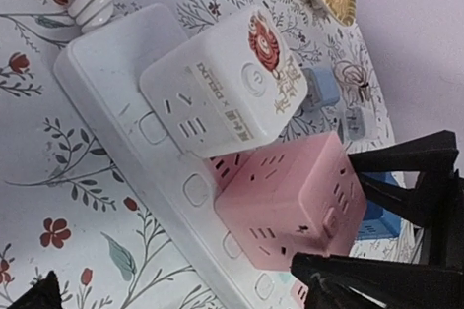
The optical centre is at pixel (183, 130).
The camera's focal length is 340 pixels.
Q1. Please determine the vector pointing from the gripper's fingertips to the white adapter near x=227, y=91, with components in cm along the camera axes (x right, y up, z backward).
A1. (1.8, 6.8, -4.2)

